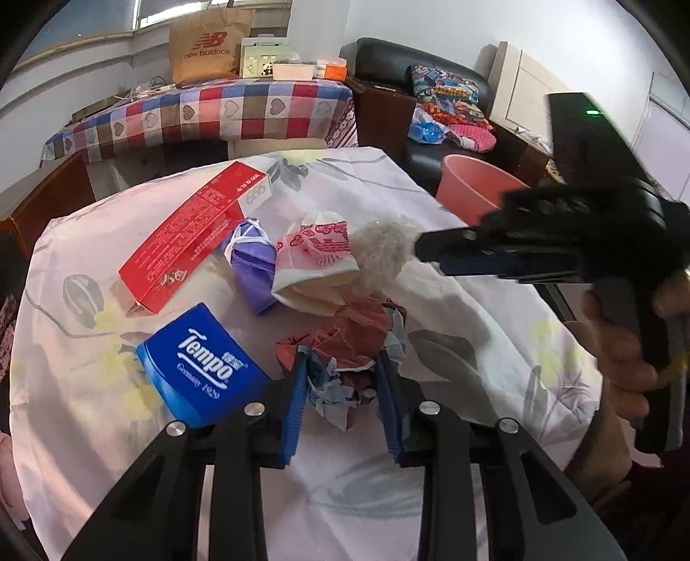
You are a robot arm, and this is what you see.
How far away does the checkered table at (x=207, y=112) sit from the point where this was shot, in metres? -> 0.632
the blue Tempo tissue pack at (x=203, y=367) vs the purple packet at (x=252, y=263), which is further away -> purple packet
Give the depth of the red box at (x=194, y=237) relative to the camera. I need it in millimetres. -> 165
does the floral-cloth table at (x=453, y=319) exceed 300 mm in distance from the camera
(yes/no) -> no
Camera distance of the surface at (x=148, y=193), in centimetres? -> 22.9
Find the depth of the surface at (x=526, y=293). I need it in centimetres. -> 22.0
